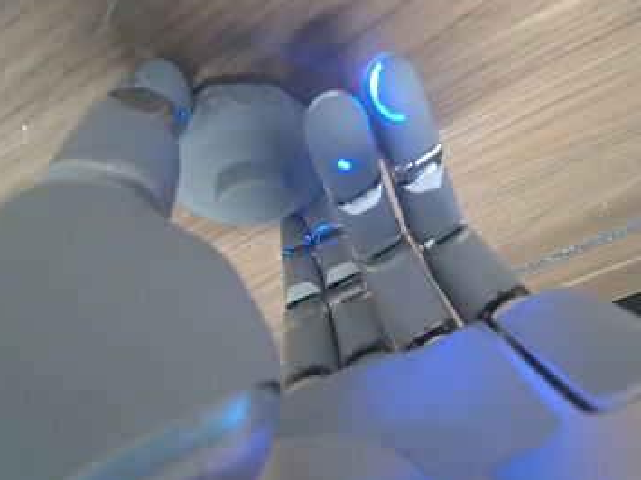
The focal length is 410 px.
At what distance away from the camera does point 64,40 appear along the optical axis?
0.118 metres

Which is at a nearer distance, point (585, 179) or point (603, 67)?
point (603, 67)

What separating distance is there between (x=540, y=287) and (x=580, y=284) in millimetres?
55

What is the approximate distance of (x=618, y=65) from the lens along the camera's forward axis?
15.7 cm

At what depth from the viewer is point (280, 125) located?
0.442ft

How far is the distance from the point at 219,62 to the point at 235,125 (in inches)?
0.69

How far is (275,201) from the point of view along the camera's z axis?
0.148 m

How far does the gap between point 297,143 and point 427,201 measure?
2.00 inches

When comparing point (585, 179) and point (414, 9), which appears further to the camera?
point (585, 179)

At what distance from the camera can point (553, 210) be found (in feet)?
0.825

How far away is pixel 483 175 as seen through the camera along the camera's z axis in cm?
20.4

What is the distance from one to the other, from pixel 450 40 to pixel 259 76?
0.065 m

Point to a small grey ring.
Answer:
(242, 150)

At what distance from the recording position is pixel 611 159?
21.5 cm

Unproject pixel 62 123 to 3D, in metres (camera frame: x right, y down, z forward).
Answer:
(-0.080, -0.033, 0.138)

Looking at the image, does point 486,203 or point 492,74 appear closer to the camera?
point 492,74

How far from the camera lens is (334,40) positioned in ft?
0.423

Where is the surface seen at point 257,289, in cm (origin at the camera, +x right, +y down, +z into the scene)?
(-3.9, 3.0, 26.1)
